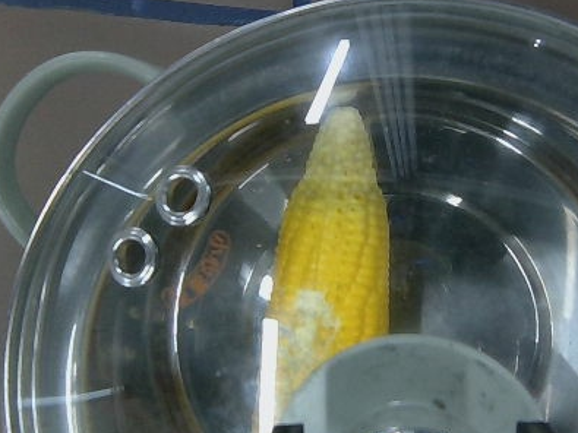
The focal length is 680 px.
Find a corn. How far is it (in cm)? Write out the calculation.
Position in the image: (327, 306)
Edge pixels: (276, 262), (386, 273)
Apparent span = sqrt((386 - 276)**2 + (273 - 262)**2) = 111 px
Physical span ~ 4.1 cm
Distance from the camera = focal length * physical span / apparent span = 680 * 4.1 / 111 = 25.1 cm
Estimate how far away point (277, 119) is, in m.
0.222
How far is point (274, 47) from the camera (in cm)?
20.3
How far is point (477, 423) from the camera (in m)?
0.160
